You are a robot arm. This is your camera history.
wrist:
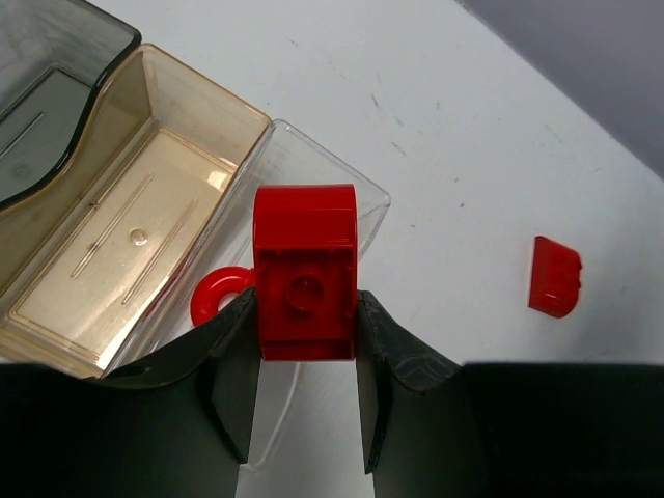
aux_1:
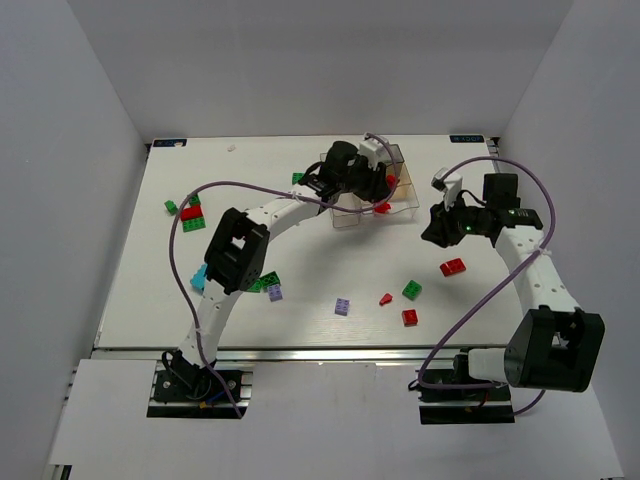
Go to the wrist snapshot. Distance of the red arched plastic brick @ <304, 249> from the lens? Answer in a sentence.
The red arched plastic brick @ <304, 249> is at a depth of 12.8 centimeters.

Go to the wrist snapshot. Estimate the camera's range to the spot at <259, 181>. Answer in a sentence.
The camera's distance to the spot at <259, 181> comes out to 28.3 centimeters.

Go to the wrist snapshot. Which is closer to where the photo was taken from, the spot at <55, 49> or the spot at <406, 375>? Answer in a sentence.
Of the spot at <55, 49> and the spot at <406, 375>, the shallower in depth is the spot at <406, 375>.

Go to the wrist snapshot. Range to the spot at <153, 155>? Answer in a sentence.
The spot at <153, 155> sits 26.4 centimeters from the camera.

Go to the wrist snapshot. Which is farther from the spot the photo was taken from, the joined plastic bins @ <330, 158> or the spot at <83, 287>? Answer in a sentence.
In terms of distance to the camera, between the joined plastic bins @ <330, 158> and the spot at <83, 287> the larger belongs to the joined plastic bins @ <330, 158>.

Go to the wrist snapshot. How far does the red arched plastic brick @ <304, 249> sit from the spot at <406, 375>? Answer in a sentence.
Going straight from the spot at <406, 375> to the red arched plastic brick @ <304, 249> covers 6.3 centimeters.

